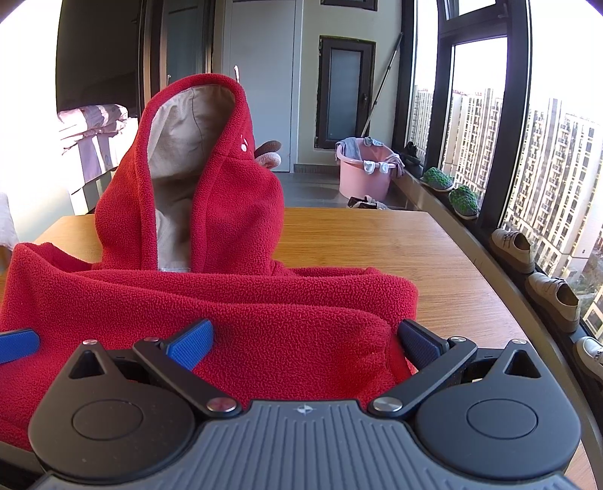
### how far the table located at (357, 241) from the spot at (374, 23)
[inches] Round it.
93in

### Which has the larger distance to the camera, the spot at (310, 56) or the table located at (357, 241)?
The spot at (310, 56) is farther.

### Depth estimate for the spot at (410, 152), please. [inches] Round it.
Close to 76in.

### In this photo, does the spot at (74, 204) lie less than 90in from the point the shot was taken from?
Yes

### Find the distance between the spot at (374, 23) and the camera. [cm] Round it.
It's 165cm away.

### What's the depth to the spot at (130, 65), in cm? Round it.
That's 113cm.

